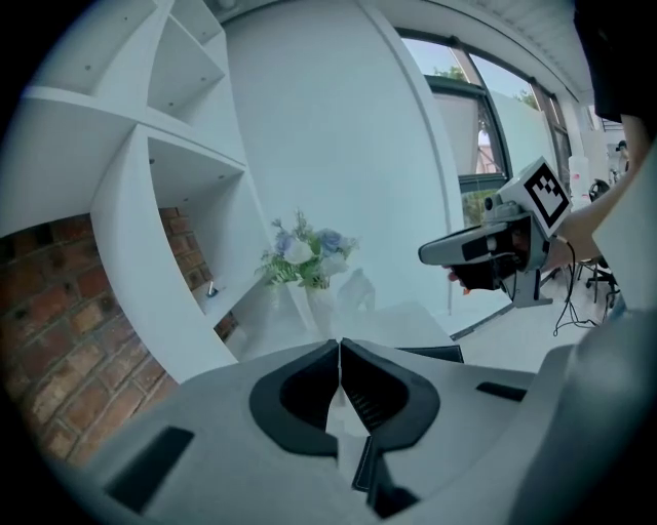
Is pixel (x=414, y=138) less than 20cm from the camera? No.
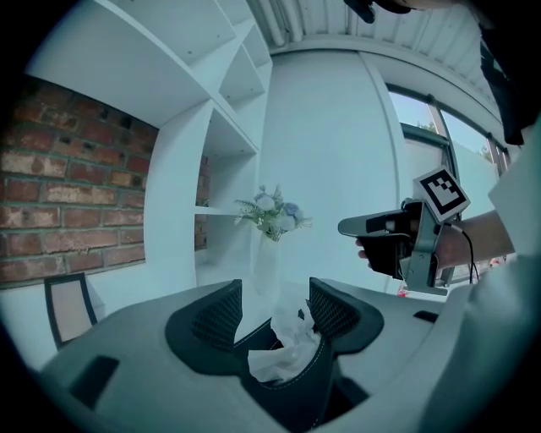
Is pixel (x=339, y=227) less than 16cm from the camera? No.
